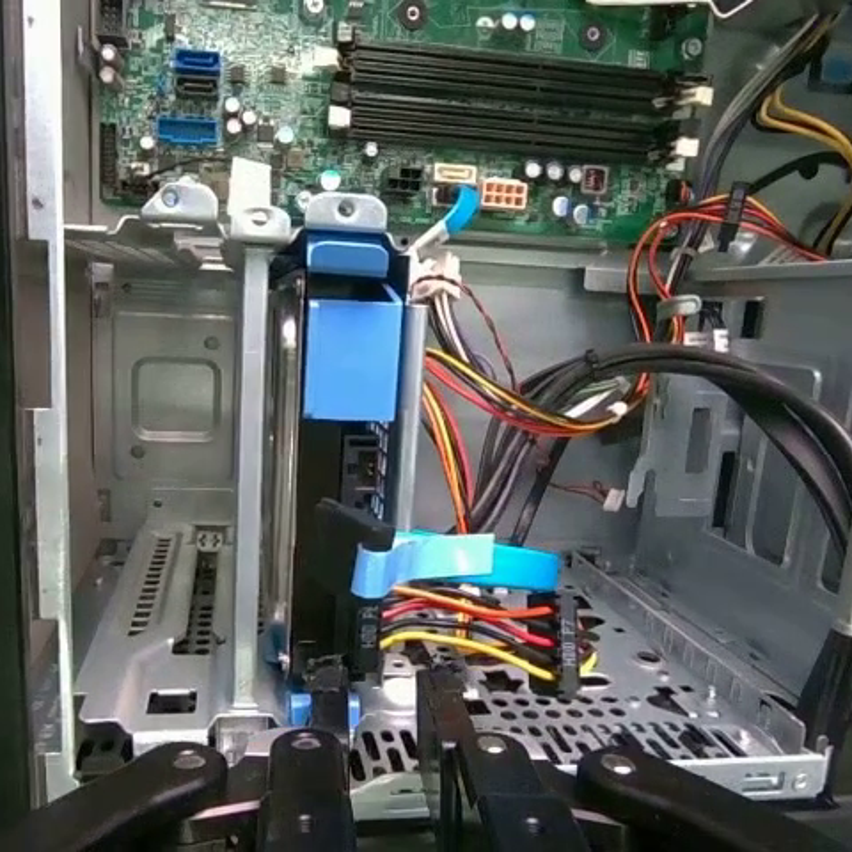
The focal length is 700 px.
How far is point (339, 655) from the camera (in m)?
0.17
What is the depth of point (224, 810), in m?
0.10
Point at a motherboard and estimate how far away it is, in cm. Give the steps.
Pixel: (549, 105)
Opposite edges: (98, 121), (694, 121)
Span in the image = 694 - 98 = 596 px
Real span ≈ 23.5 cm
Distance from the camera = focal length × real span / span in the image = 700 × 23.5 / 596 = 27.6 cm
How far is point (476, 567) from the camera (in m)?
0.13
